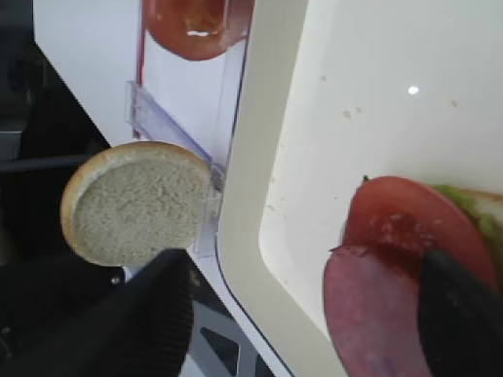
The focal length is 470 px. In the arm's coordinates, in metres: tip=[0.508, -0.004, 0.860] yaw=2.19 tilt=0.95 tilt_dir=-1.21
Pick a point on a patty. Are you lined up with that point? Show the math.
Patty: pixel (376, 326)
Going straight down, the gripper lands at: (404, 254)
Gap right in the image: about -0.011 m
Gap up in the image: about -0.028 m
Image right, in the arm's axes = (cos(yaw), sin(yaw)) = (cos(2.19), sin(2.19)) = (-0.580, 0.814)
Image up, in the arm's axes = (-sin(yaw), cos(yaw)) = (-0.814, -0.580)
Move = gap right * image right + gap up * image up = -0.011 * (-0.580, 0.814) + (-0.028) * (-0.814, -0.580) = (0.029, 0.007) m
Target = tip + move = (0.508, -0.004) + (0.029, 0.007) = (0.537, 0.003) m
Distance to move = sqrt(0.029^2 + 0.007^2) = 0.030 m
Lined up (within 0.02 m)? 0.030 >= 0.02, so no
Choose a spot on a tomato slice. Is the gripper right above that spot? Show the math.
Tomato slice: pixel (410, 219)
Going straight down, the gripper lands at: (404, 254)
Gap right in the image: about -0.008 m
Gap up in the image: about 0.007 m
Image right, in the arm's axes = (cos(yaw), sin(yaw)) = (cos(2.19), sin(2.19)) = (-0.580, 0.814)
Image up, in the arm's axes = (-sin(yaw), cos(yaw)) = (-0.814, -0.580)
Move = gap right * image right + gap up * image up = -0.008 * (-0.580, 0.814) + 0.007 * (-0.814, -0.580) = (-0.001, -0.011) m
Target = tip + move = (0.508, -0.004) + (-0.001, -0.011) = (0.507, -0.015) m
Distance to move = sqrt((-0.001)^2 + (-0.011)^2) = 0.011 m
Lined up (within 0.02 m)? 0.011 < 0.02, so yes
